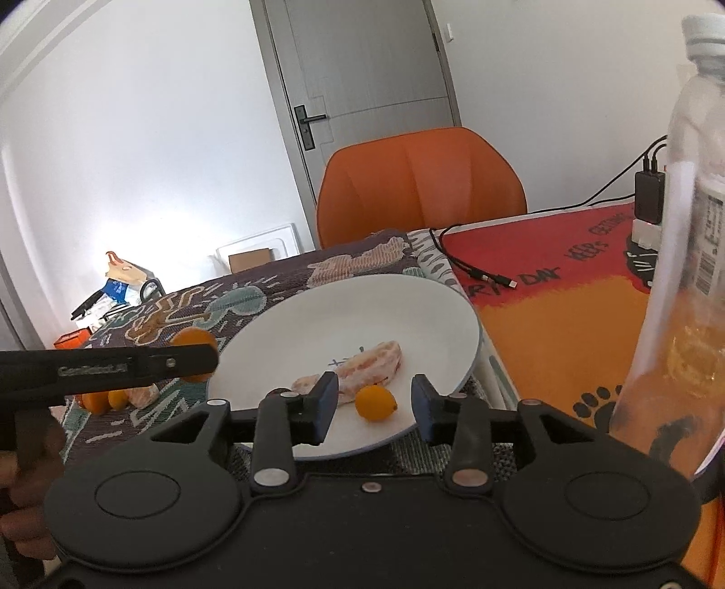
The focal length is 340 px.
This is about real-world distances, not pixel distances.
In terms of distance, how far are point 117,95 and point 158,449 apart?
224.4 cm

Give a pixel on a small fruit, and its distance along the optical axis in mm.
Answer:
(375, 403), 204 mm

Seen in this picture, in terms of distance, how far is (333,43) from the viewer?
4.355 ft

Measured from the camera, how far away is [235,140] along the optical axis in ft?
4.972

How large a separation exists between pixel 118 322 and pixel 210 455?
0.648 m

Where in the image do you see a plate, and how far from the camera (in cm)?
(281, 317), 31.5 cm

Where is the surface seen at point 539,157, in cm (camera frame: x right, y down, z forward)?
(56.0, -47.2, 95.8)

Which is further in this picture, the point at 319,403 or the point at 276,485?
the point at 319,403

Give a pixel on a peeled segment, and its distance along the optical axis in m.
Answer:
[376,363], 0.236 m

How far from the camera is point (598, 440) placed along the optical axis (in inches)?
2.38

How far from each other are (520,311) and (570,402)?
121 millimetres

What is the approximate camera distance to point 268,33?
1.257 meters

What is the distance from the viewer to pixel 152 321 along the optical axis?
46.7cm

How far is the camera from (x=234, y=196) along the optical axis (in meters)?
1.649

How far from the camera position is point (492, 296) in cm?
33.4

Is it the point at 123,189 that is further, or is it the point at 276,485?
the point at 123,189

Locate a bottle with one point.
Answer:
(679,281)

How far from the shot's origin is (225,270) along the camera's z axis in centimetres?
174.9

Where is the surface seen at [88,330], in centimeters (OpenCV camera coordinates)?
(-198.2, 21.8, 173.9)

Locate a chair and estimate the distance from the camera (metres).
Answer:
(421,181), 0.779 metres

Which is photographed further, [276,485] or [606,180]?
[606,180]

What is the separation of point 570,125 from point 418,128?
3.206ft
